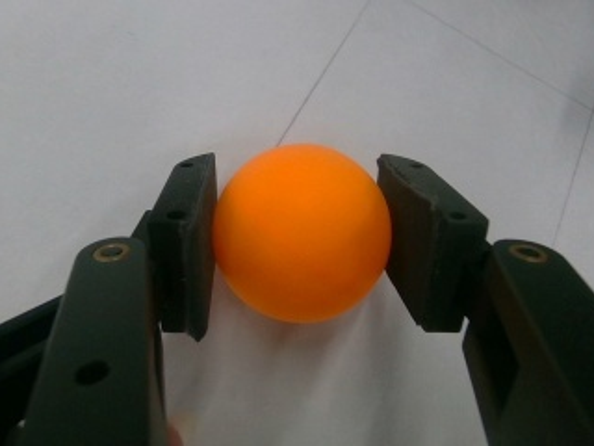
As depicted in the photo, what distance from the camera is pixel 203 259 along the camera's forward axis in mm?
76

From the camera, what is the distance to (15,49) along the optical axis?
0.11 meters

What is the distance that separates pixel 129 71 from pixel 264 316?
0.08 m

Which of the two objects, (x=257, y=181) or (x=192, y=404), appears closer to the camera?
(x=257, y=181)

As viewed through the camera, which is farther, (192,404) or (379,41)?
(379,41)

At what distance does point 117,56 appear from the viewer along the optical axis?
11.9cm

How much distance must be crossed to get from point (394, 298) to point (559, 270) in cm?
5.3

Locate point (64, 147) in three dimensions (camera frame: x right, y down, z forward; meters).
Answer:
(-0.064, -0.021, 0.107)

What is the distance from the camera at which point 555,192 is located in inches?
5.61

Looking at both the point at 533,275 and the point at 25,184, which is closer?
the point at 533,275

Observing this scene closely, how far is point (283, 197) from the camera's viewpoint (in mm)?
70

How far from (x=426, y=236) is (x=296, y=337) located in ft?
0.16

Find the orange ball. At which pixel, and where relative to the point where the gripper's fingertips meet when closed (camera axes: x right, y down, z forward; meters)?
(301, 233), offset (0.003, 0.006, -0.038)

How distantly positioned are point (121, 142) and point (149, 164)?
0.034 ft

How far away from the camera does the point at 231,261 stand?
75 millimetres

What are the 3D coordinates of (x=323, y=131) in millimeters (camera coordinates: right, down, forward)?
(8, -29, 128)

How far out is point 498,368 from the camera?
0.07 metres

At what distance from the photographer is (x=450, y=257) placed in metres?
0.07
